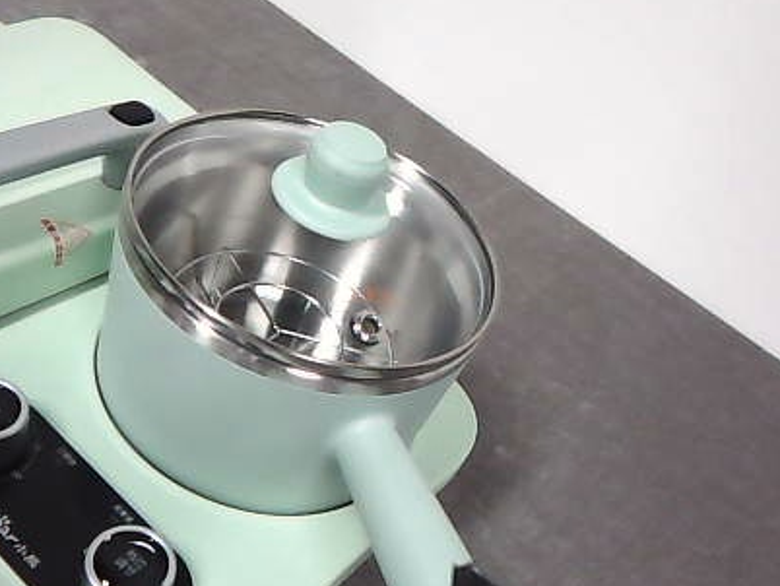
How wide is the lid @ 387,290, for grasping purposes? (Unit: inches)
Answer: It measures about 3.9 in.
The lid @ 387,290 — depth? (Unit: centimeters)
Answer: Its depth is about 39.4 cm.
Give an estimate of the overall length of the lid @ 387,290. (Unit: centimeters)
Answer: Looks like 15.4 cm.
